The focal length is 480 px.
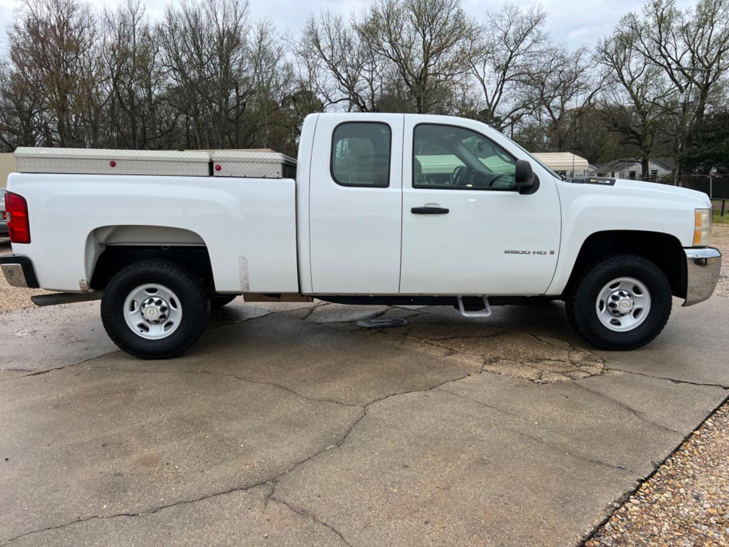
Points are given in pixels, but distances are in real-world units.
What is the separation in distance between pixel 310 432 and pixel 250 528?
0.89 m

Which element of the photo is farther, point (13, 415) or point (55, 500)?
point (13, 415)

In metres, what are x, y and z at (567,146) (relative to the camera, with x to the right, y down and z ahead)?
(20.09, -12.57, 48.00)

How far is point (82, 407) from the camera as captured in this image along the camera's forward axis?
351 centimetres

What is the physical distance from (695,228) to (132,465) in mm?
4774

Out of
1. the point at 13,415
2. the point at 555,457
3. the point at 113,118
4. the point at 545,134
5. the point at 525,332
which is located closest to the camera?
the point at 555,457

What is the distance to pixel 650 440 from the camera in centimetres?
300

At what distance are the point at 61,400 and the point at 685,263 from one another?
5317 millimetres

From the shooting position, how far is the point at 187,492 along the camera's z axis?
2.52 metres

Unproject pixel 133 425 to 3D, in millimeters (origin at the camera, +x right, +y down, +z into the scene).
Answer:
(-1548, 1018, 3252)

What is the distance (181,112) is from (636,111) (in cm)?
3423

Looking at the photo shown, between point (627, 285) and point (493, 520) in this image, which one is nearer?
point (493, 520)

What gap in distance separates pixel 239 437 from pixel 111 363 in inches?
79.2

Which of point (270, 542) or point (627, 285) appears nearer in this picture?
point (270, 542)

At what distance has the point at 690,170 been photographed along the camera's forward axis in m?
36.2

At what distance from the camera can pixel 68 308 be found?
6.62 m

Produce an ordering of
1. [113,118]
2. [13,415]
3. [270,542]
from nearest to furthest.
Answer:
[270,542] < [13,415] < [113,118]

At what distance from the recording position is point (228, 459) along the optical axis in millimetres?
2824

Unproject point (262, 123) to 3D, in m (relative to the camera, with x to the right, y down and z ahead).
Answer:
(-6.63, -9.80, 31.62)

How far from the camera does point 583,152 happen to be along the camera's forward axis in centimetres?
5169

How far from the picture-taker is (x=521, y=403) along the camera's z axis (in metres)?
3.50

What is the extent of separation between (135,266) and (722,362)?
5279mm

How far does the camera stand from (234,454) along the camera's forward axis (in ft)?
9.44
